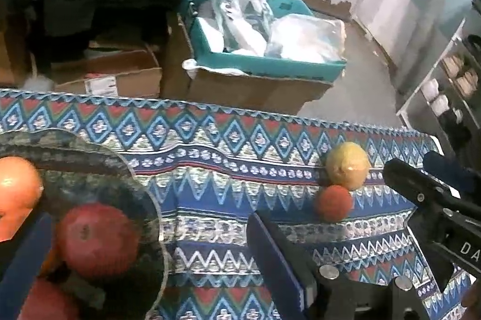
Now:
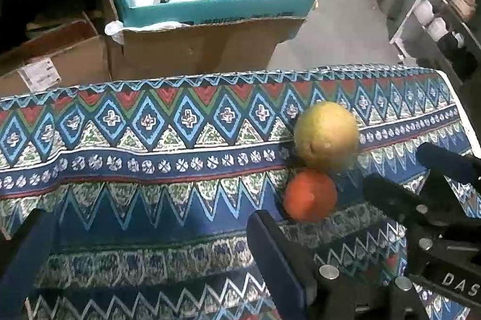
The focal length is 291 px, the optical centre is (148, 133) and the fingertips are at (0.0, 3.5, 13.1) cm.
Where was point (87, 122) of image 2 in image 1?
[198, 127]
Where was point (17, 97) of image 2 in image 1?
[132, 98]
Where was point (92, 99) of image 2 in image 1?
[198, 113]
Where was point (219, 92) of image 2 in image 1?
[280, 126]
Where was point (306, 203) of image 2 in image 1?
[331, 209]
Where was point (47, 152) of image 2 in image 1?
[159, 144]
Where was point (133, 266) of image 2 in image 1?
[225, 230]
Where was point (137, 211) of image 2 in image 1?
[228, 194]
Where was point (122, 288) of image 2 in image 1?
[219, 245]
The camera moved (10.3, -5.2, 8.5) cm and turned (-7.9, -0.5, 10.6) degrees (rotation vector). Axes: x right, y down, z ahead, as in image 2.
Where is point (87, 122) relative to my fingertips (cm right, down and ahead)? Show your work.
Match in image 1: (198, 127)
Lens distortion: small
With the camera's turn undone = (198, 127) rotated by (7.9, 0.5, -10.6) degrees = (196, 77)
Parallax in x = 196 − 87 = 109 px
Pixels from centre = 196 − 148 = 48 px
Depth = (focal length × move right − pixels from centre × move ahead) / parallax = (291 × 10.3 − 48 × 8.5) / 109 = (2997.3 − 408) / 109 = 2589.3 / 109 = 23.8 cm
Right of the camera = (x − centre x) × depth / focal length = (87 − 148) × 23.8 / 291 = -5.0 cm
Down from the camera = (y − centre y) × depth / focal length = (122 − 133) × 23.8 / 291 = -0.9 cm
Offset = (right, down, depth) − fingertips = (-5.0, -0.9, 23.8) − (0.0, 3.5, 13.1) = (-5.0, -4.4, 10.7) cm
Between the fingers? no
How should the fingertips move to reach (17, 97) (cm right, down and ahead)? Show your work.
Match in image 1: (132, 98)
Lens distortion: too large to triangulate
Estimated depth ≈ 27.2 cm
Right of the camera ≈ -13.2 cm
Down from the camera ≈ -3.7 cm
Offset = (right, down, depth) − fingertips = (-13.2, -3.7, 27.2) − (0.0, 3.5, 13.1) = (-13.2, -7.2, 14.1) cm
Between the fingers? no
